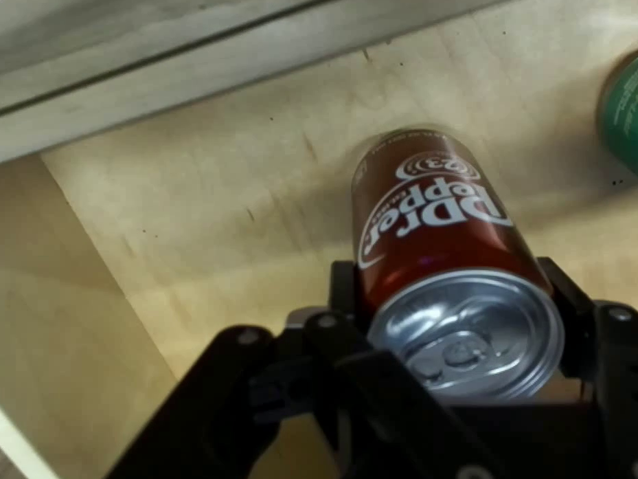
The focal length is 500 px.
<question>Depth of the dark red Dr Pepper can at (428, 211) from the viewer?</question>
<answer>roughly 15.1 cm</answer>
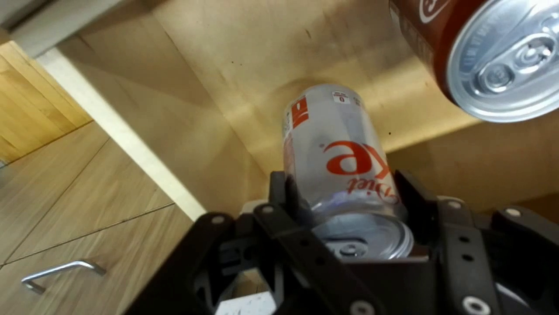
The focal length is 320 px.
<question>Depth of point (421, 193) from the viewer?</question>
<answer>roughly 13.8 cm</answer>
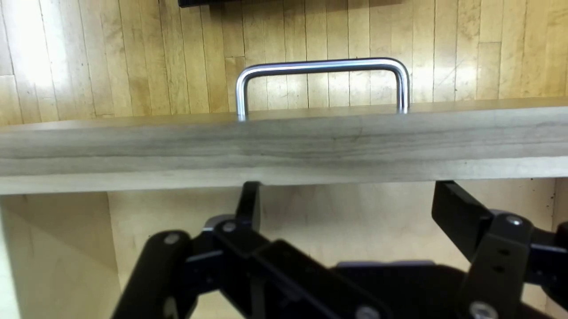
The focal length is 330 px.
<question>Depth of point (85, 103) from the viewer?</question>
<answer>roughly 95.7 cm</answer>
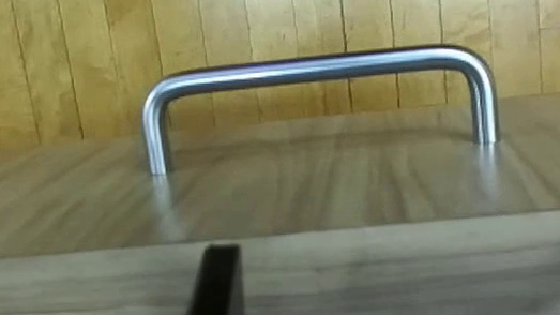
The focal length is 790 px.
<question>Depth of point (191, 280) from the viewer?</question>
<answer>roughly 17.1 cm</answer>
